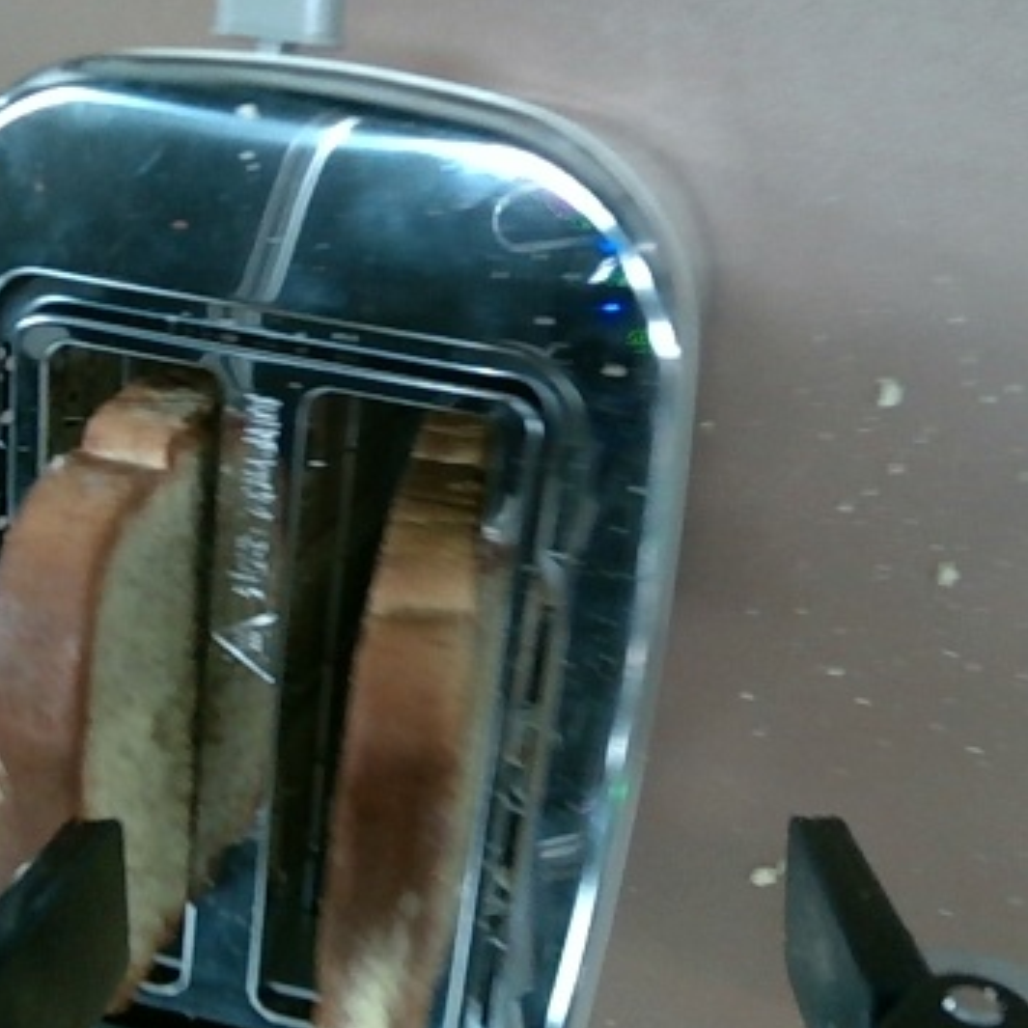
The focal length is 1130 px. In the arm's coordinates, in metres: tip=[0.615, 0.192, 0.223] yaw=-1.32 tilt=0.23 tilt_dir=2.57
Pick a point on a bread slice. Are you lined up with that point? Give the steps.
Bread slice: at (415, 736)
Where the gripper would land: (481, 787)
Offset right in the picture ≈ -0.008 m
Offset up in the picture ≈ 0.011 m
Picture right, in the arm's axes = (cos(yaw), sin(yaw)) = (cos(-1.32), sin(-1.32)) = (0.248, -0.969)
Picture up, in the arm's axes = (-sin(yaw), cos(yaw)) = (0.969, 0.248)
Move = offset right × picture right + offset up × picture up = -0.008 × (0.248, -0.969) + 0.011 × (0.969, 0.248) = (0.009, 0.010) m
New position = tip + move = (0.615, 0.192) + (0.009, 0.010) = (0.624, 0.202) m
Distance to move = √(0.009² + 0.010²) = 0.013 m
Lined up (within 0.02 m)? 0.013 < 0.02, so yes
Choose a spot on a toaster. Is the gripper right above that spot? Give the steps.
Toaster: at (357, 247)
Where the gripper would land: (481, 787)
Offset right in the picture ≈ -0.026 m
Offset up in the picture ≈ 0.083 m
Picture right, in the arm's axes = (cos(yaw), sin(yaw)) = (cos(-1.32), sin(-1.32)) = (0.248, -0.969)
Picture up, in the arm's axes = (-sin(yaw), cos(yaw)) = (0.969, 0.248)
Move = offset right × picture right + offset up × picture up = -0.026 × (0.248, -0.969) + 0.083 × (0.969, 0.248) = (0.074, 0.046) m
New position = tip + move = (0.615, 0.192) + (0.074, 0.046) = (0.689, 0.238) m
Distance to move = √(0.074² + 0.046²) = 0.087 m
Lined up (within 0.02 m)? 0.087 ≥ 0.02, so no
